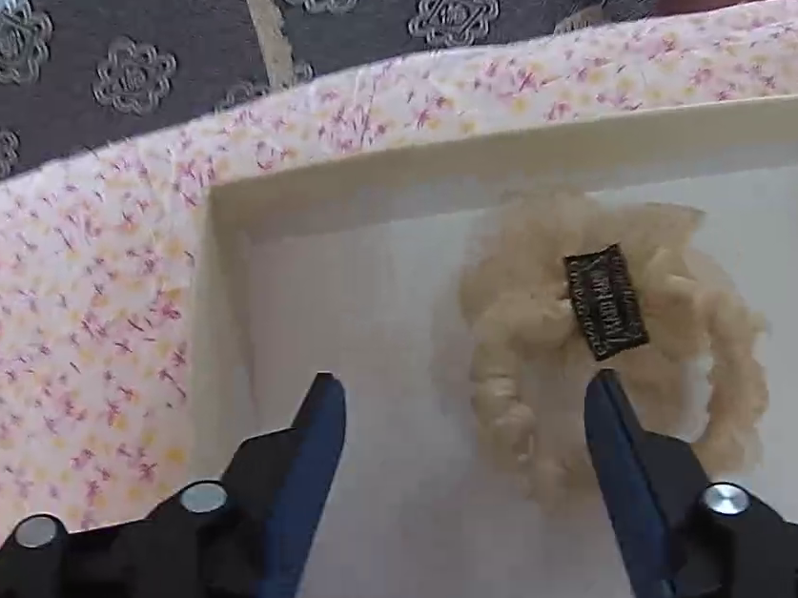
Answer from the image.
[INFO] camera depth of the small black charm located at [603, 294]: 13.5 centimeters.
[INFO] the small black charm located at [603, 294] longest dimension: 2.4 centimeters.
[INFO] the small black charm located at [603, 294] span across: 1.5 centimeters.
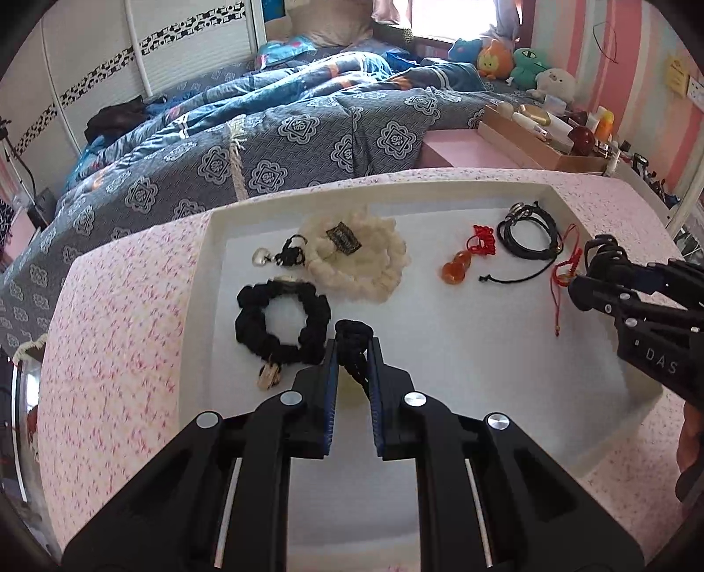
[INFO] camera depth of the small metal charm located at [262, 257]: 20.5 centimeters.
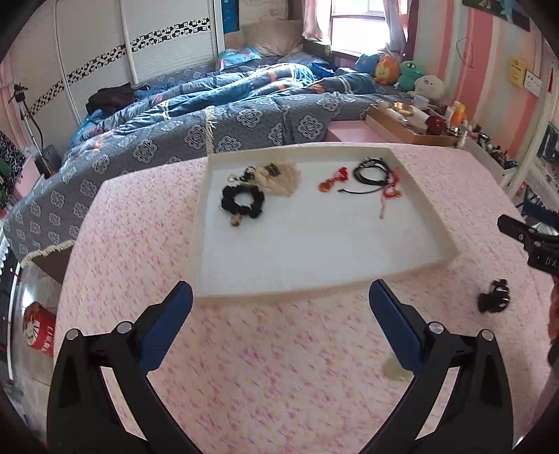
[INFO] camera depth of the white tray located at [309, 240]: 26.6 centimeters.
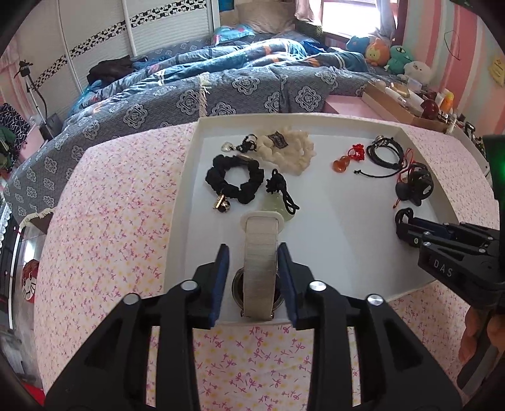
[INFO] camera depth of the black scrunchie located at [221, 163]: 20.9 centimeters.
